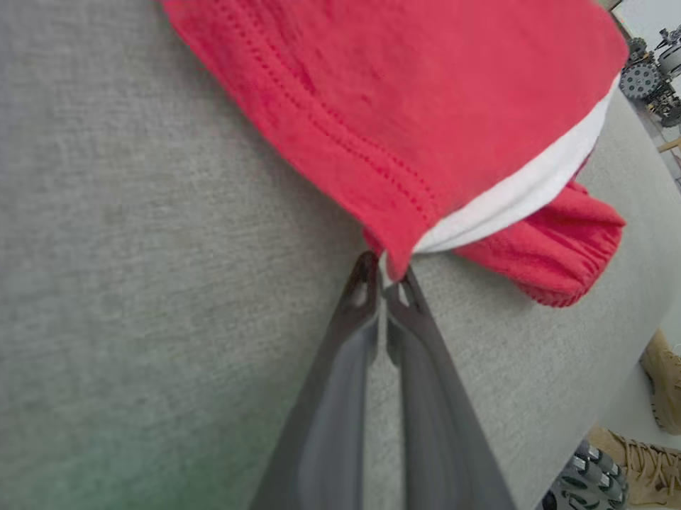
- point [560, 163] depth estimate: 0.126 m.
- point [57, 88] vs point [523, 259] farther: Point [523, 259].
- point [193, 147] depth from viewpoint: 0.096 m.
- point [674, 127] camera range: 2.288 m.
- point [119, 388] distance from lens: 0.075 m.
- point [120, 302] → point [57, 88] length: 0.055 m.
